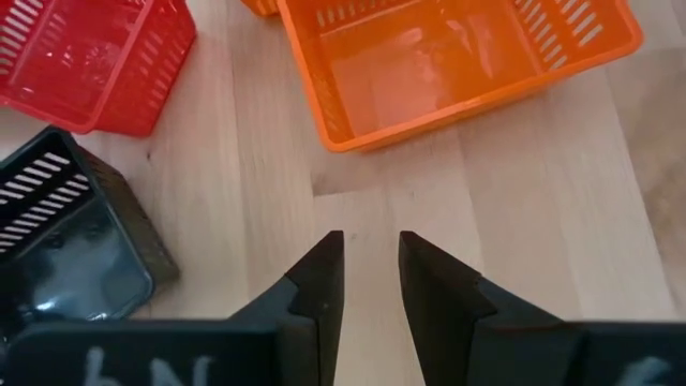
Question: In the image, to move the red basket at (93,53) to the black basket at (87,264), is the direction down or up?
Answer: down

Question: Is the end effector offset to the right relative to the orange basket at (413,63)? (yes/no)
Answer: no

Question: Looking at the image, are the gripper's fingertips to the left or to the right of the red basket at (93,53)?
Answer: right

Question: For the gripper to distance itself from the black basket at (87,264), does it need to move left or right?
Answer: right

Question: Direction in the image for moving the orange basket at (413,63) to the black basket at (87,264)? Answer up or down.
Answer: down

